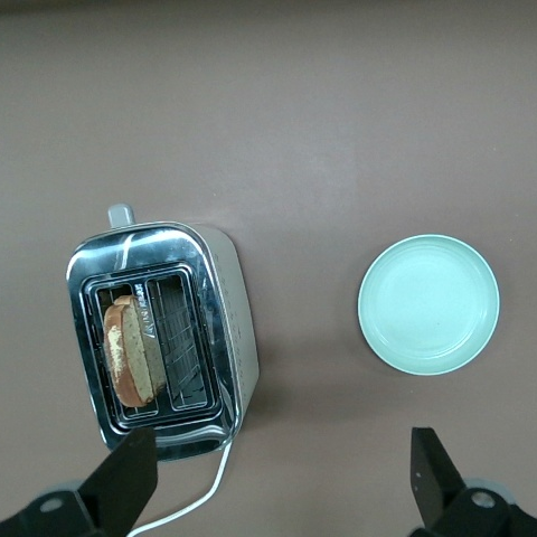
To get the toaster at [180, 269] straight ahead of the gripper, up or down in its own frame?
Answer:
Up.
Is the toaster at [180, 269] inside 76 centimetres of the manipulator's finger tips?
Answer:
Yes.
